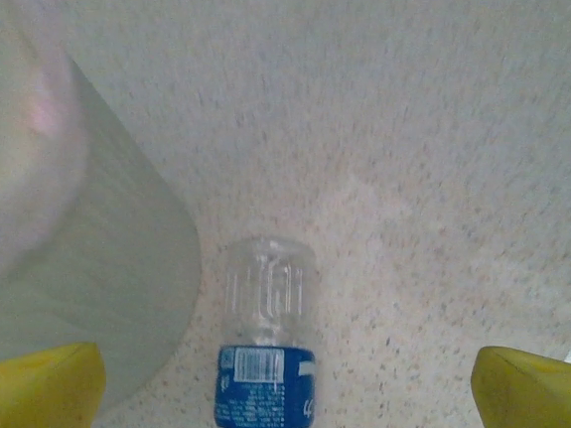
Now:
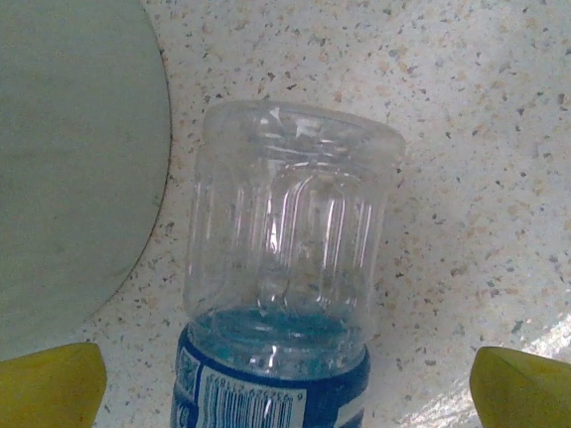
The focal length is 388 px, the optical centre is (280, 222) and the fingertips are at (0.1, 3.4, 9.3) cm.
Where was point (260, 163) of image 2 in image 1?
[258, 258]
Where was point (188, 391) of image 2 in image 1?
[229, 364]
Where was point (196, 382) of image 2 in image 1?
[233, 357]
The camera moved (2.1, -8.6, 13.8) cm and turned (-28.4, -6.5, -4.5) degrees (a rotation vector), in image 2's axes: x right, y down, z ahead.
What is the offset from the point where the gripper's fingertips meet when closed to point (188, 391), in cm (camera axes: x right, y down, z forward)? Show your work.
Match in image 1: (229, 364)
Lens distortion: small
Corrected for the turn = (229, 364) rotated by (28.4, 6.5, 4.5) degrees = (273, 163)
Shift in y = 163 - 391 = -228 px
Pixels from centre = 163 - 222 = -59 px
Depth = (focal length * move down - pixels from centre * move ahead) / shift = (388 * (-8.6) - (-59) * 13.8) / (-228) = (-3336.8 - (-814.2)) / (-228) = -2522.6 / (-228) = 11.1 cm
Right of the camera = (x - centre x) * depth / focal length = (188 - 280) * 11.1 / 388 = -2.6 cm
Down from the camera = (y - centre y) * depth / focal length = (391 - 222) * 11.1 / 388 = 4.8 cm
From the fingertips = (right, down, depth) - fingertips = (-2.6, 4.8, 11.1) - (0.1, 3.4, 9.3) = (-2.7, 1.4, 1.8) cm
Would the fingertips close on that exact spot? no
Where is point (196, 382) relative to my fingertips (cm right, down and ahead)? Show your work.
Match in image 1: (233, 357)
Lens distortion: small
Corrected for the turn = (233, 357) rotated by (28.4, 6.5, 4.5) degrees = (277, 157)
Shift in y = 157 - 382 = -225 px
Pixels from centre = 157 - 222 = -65 px
Depth = (focal length * move down - pixels from centre * move ahead) / shift = (388 * (-8.6) - (-65) * 13.8) / (-225) = (-3336.8 - (-897)) / (-225) = -2439.8 / (-225) = 10.8 cm
Right of the camera = (x - centre x) * depth / focal length = (196 - 280) * 10.8 / 388 = -2.3 cm
Down from the camera = (y - centre y) * depth / focal length = (382 - 222) * 10.8 / 388 = 4.5 cm
From the fingertips = (right, down, depth) - fingertips = (-2.3, 4.5, 10.8) - (0.1, 3.4, 9.3) = (-2.4, 1.1, 1.5) cm
Would the fingertips close on that exact spot? maybe
